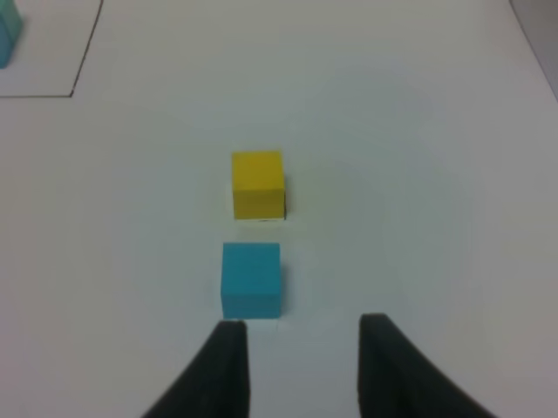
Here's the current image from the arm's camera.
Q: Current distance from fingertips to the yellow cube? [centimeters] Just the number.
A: 29.2
